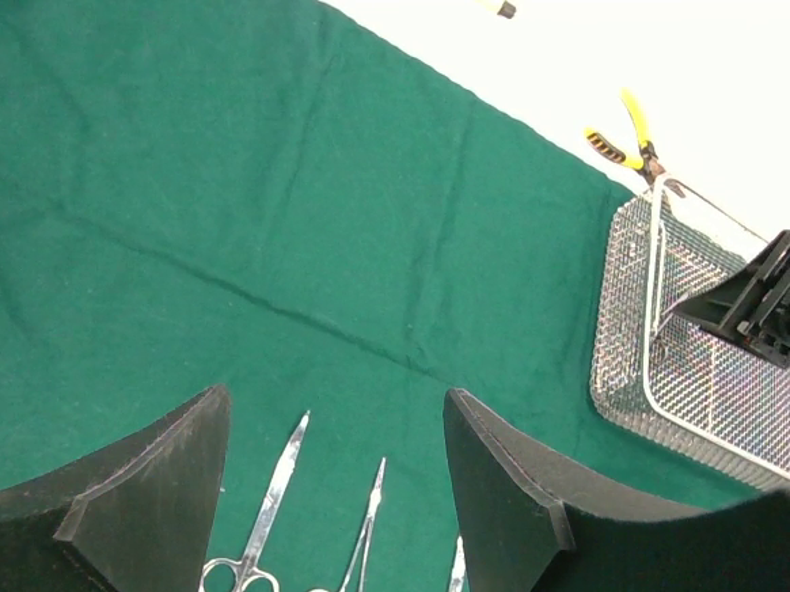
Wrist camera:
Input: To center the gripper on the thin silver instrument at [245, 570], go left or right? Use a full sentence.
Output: Relative to the gripper, the thin silver instrument at [245, 570] is on the left.
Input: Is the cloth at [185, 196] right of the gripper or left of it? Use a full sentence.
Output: The side of the gripper that the cloth is on is the left.
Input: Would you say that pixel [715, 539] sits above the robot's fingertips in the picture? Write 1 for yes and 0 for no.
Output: 0.
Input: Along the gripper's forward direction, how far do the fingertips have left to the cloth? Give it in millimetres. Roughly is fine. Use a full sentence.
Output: The forward distance from the fingertips along the approach axis to the cloth is 245 millimetres.
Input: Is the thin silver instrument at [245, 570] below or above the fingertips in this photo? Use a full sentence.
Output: The thin silver instrument at [245, 570] appears below the fingertips in the photo.
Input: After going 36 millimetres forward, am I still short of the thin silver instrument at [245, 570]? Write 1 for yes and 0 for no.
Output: 0
